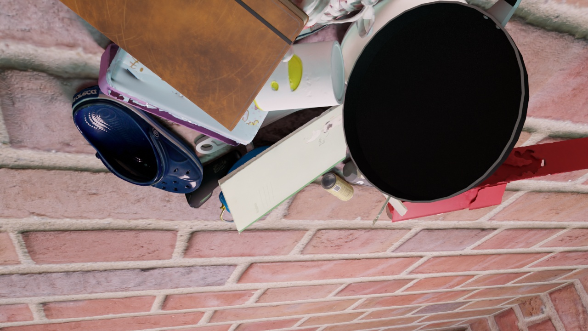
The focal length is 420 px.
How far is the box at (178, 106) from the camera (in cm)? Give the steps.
Opposite edges: (101, 58), (261, 126)
Real span across the line of sight ≈ 22.6 cm
Span in the image = sqrt((261 - 101)^2 + (126 - 58)^2) = 174 px
Distance = focal length * real span / span in the image = 420 * 22.6 / 174 = 54.6 cm
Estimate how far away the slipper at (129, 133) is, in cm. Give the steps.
Opposite edges: (73, 96), (196, 189)
Real span across the line of sight ≈ 23.2 cm
Span in the image = sqrt((196 - 73)^2 + (189 - 96)^2) = 154 px
Distance = focal length * real span / span in the image = 420 * 23.2 / 154 = 63.3 cm
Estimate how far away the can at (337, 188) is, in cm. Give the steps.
Opposite edges: (322, 176), (352, 196)
Real span across the line of sight ≈ 7.6 cm
Span in the image = sqrt((352 - 322)^2 + (196 - 176)^2) = 36 px
Distance = focal length * real span / span in the image = 420 * 7.6 / 36 = 88.7 cm
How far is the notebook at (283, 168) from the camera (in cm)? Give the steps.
Opposite edges: (228, 206), (343, 129)
Real span across the line of sight ≈ 23.4 cm
Span in the image = sqrt((343 - 228)^2 + (206 - 129)^2) = 138 px
Distance = focal length * real span / span in the image = 420 * 23.4 / 138 = 71.2 cm
